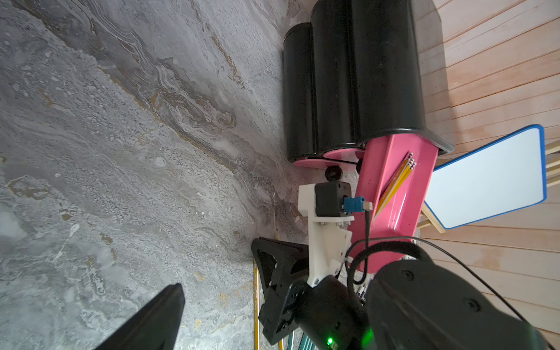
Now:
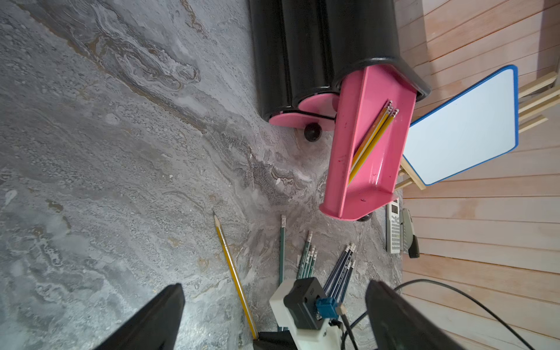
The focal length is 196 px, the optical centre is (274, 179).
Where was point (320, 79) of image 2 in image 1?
[347, 137]
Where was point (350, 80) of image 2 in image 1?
[376, 142]
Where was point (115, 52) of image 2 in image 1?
[169, 104]
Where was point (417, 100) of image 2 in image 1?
[439, 154]
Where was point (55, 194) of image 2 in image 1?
[108, 229]
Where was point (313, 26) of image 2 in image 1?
[343, 88]
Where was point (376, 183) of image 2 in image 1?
[395, 228]
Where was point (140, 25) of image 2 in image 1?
[192, 80]
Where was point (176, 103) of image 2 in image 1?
[213, 146]
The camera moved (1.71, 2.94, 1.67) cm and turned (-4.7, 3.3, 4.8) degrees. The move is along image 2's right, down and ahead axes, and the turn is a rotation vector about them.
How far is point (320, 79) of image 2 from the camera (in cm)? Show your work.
In image 1: (347, 137)
Lens distortion: small, but non-square pixels can throw off triangulation
Depth ≈ 21.9 cm
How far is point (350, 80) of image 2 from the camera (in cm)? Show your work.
In image 1: (376, 142)
Lens distortion: small, but non-square pixels can throw off triangulation
Depth ≈ 19.6 cm
